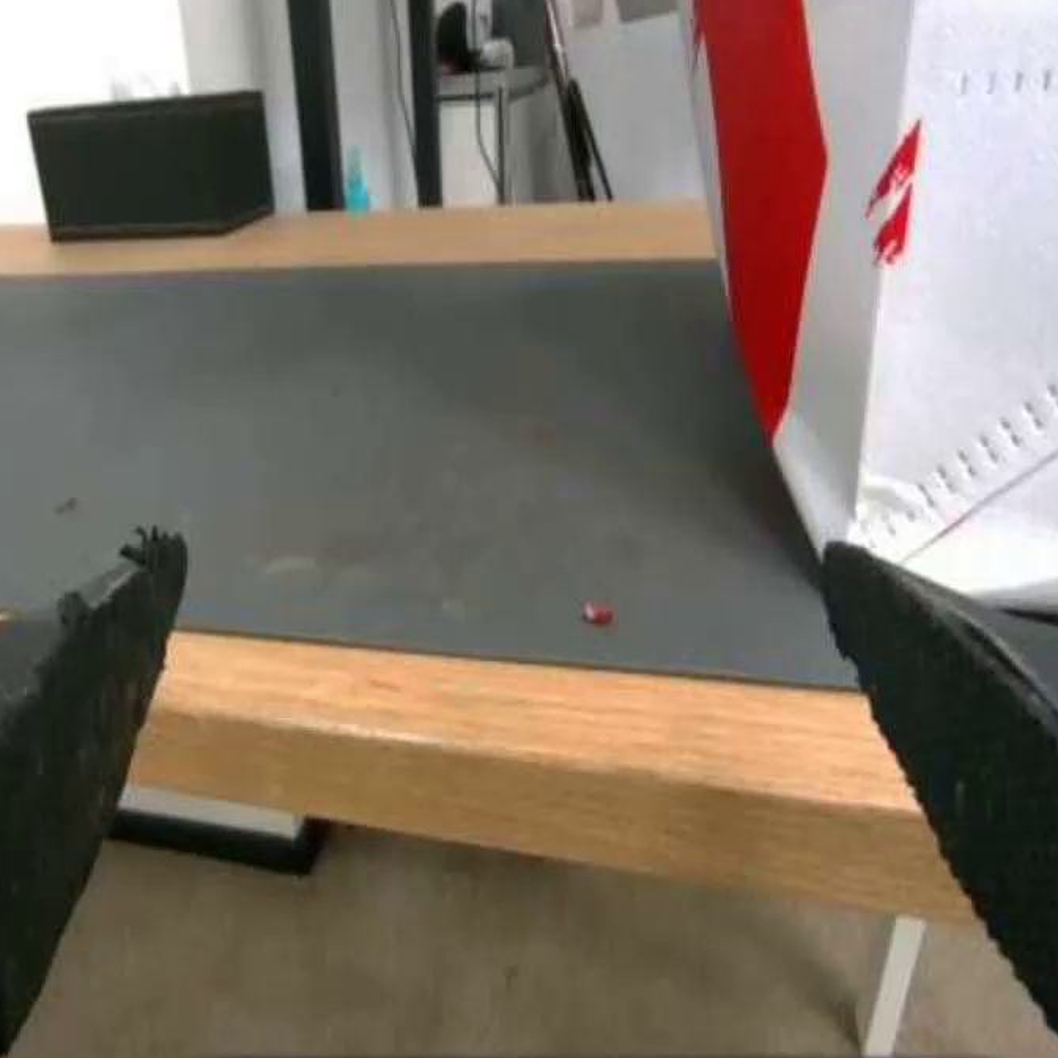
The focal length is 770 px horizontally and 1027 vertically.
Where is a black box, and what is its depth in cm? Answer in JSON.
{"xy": [177, 164], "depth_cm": 74.4}
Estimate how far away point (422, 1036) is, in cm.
102.2
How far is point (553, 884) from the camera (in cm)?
118.9
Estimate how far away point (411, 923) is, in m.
1.158
